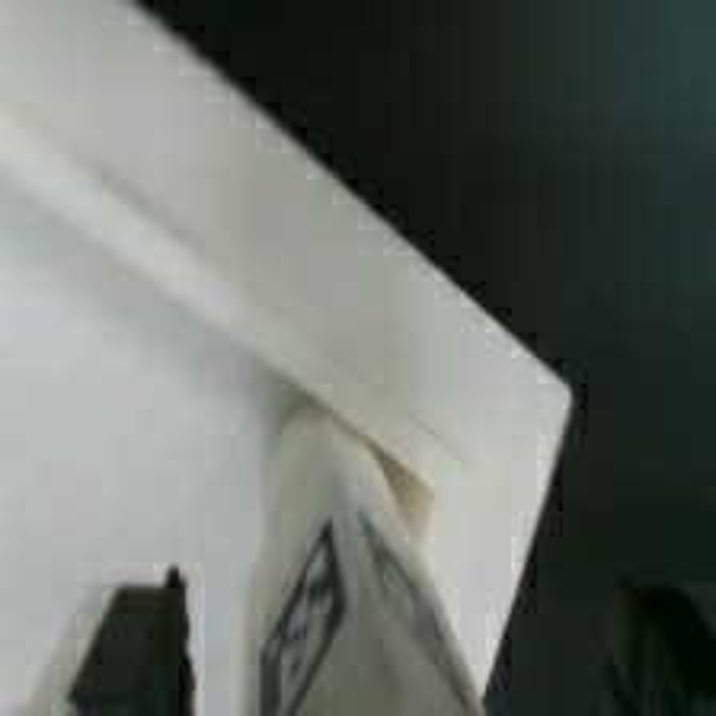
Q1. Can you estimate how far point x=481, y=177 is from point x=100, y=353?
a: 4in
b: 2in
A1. a

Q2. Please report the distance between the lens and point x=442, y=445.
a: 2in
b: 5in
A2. b

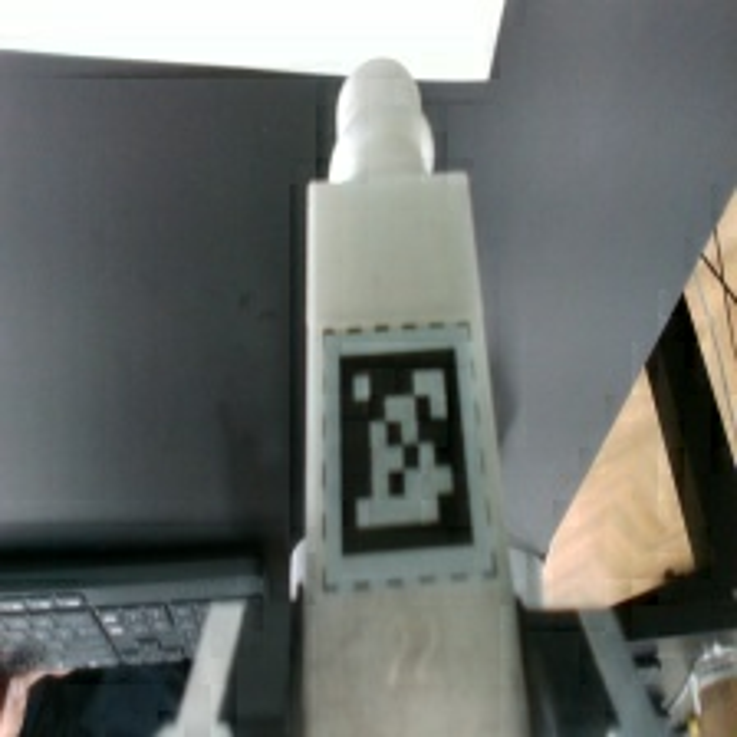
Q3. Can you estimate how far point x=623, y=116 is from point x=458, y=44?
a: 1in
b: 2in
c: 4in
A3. c

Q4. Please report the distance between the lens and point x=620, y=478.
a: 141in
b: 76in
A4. b

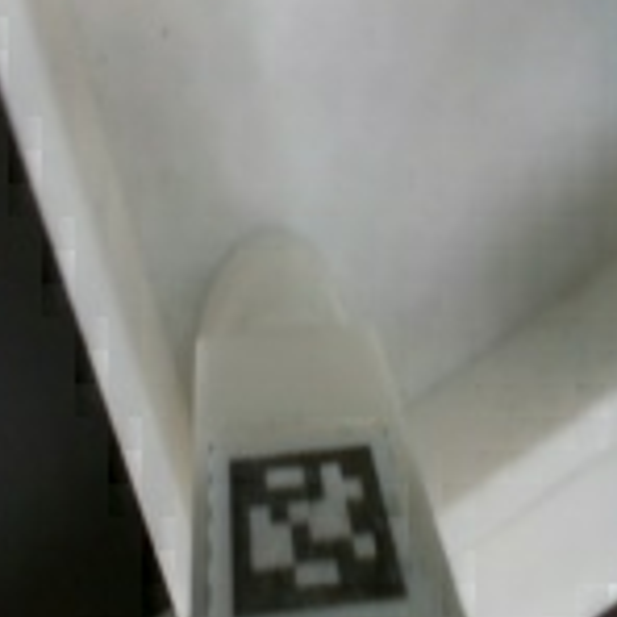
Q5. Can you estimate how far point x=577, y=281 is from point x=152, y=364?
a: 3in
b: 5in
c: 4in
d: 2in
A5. c

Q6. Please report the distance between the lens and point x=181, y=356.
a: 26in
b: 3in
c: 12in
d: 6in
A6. d

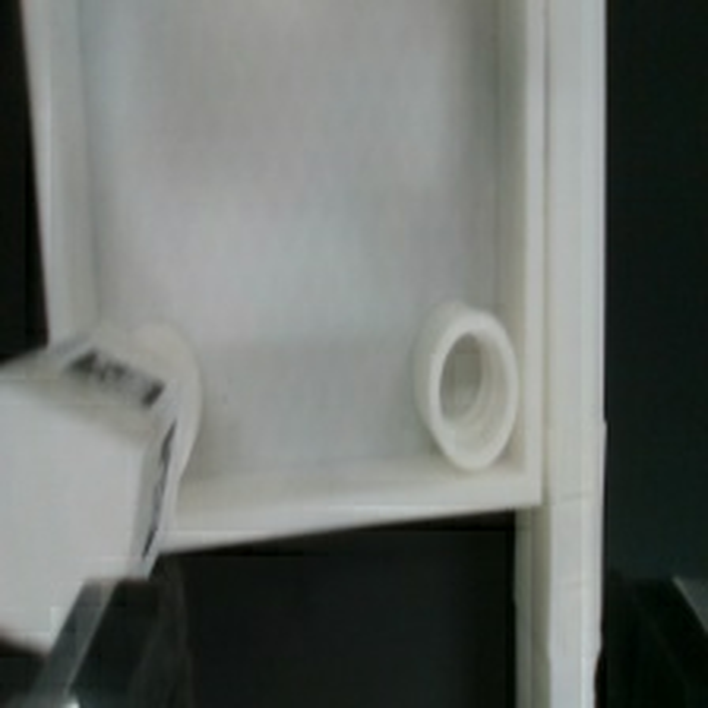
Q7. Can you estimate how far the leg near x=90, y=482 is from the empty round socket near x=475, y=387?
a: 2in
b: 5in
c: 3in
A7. b

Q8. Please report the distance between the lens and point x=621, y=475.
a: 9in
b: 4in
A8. a

